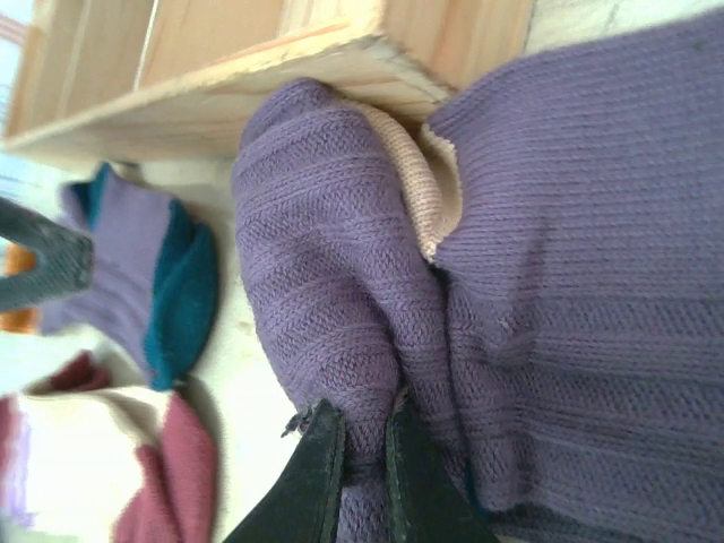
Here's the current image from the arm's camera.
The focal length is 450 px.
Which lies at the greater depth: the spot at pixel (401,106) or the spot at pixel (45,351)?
the spot at pixel (45,351)
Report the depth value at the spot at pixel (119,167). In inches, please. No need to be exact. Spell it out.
twelve inches
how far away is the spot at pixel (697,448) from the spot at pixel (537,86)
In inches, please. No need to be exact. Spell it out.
three inches
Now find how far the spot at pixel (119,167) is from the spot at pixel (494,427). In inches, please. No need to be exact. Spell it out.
twelve inches
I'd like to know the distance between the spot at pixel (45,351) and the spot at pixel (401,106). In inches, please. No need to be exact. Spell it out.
fifteen inches
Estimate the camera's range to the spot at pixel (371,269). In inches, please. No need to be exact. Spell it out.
three inches
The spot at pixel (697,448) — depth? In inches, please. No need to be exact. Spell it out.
three inches
